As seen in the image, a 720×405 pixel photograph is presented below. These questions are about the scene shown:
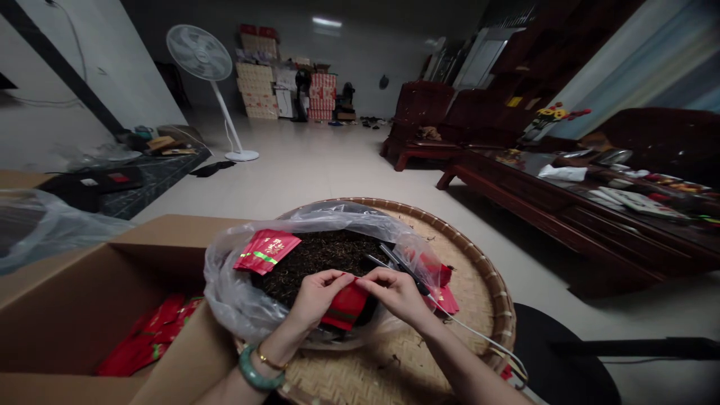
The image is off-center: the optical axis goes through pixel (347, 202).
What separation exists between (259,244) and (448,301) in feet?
1.579

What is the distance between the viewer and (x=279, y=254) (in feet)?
1.259

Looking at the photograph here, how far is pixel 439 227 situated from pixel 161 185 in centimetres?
190.5

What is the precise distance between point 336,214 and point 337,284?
0.208 metres

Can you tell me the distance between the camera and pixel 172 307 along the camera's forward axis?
0.648 meters

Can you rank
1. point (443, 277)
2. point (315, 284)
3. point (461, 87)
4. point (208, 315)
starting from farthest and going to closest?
1. point (461, 87)
2. point (443, 277)
3. point (208, 315)
4. point (315, 284)

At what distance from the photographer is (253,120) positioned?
3587mm

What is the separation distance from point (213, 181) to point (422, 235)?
178.6 cm

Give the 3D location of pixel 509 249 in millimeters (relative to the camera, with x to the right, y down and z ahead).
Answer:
(1202, 461, 1300)

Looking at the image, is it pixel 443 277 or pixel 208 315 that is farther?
pixel 443 277

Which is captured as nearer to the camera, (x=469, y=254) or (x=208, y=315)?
(x=208, y=315)

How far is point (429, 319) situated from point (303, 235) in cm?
32.4

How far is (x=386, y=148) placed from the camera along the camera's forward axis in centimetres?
228.1

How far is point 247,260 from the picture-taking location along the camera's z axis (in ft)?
1.196

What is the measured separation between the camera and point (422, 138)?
206.3cm

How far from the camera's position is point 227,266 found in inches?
14.06

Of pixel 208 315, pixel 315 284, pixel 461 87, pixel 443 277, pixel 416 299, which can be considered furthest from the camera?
pixel 461 87

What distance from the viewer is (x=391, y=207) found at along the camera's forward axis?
0.732 m

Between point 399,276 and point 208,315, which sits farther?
point 208,315

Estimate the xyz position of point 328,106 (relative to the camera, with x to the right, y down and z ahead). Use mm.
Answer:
(-442, -2881, 3993)

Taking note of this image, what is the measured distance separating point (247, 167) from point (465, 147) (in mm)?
2557

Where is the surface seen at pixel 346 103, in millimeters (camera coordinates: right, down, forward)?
(-29, -3427, 4580)

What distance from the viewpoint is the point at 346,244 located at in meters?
0.454
